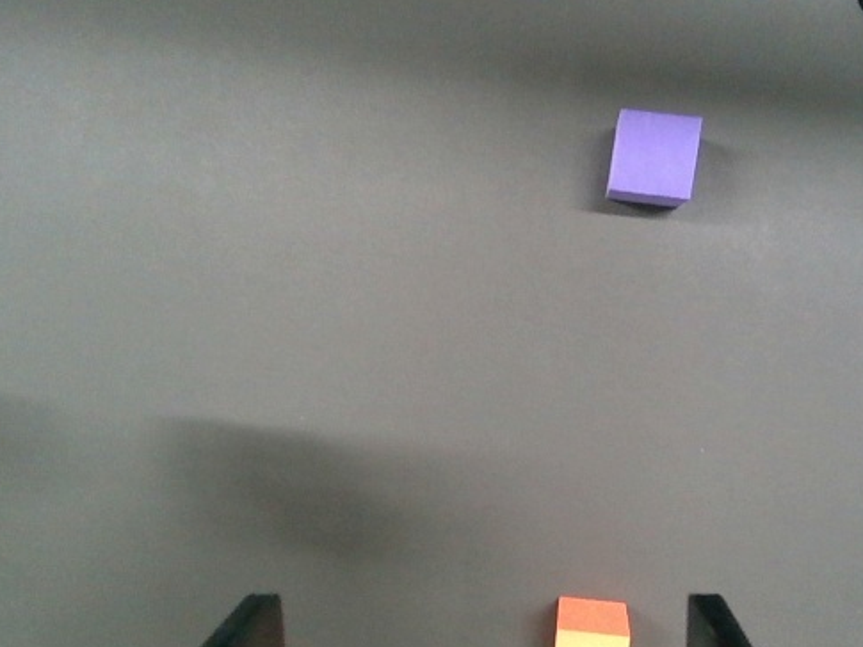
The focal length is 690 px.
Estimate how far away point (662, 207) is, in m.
0.57
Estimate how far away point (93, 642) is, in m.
0.67
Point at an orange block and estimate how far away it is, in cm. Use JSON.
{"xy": [593, 630], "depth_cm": 57.0}
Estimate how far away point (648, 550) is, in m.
0.61
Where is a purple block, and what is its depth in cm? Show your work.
Position in the image: (657, 143)
Edge pixels: (648, 202), (661, 113)
Span in pixels = sqrt((661 - 648)**2 + (202 - 113)**2) = 90 px
True span ~ 6.5 cm
Depth = focal length * true span / span in pixels = 690 * 6.5 / 90 = 49.8 cm
